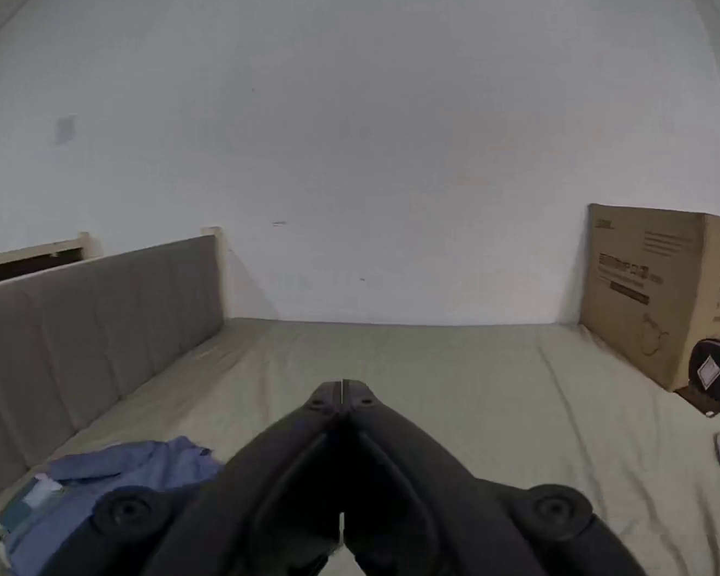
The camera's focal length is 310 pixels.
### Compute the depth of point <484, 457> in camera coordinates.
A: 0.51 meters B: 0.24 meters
A

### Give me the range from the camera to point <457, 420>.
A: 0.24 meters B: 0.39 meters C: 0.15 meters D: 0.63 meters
D

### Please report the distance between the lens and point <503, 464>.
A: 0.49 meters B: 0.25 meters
A

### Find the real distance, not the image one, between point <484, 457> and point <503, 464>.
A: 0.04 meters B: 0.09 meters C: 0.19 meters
A

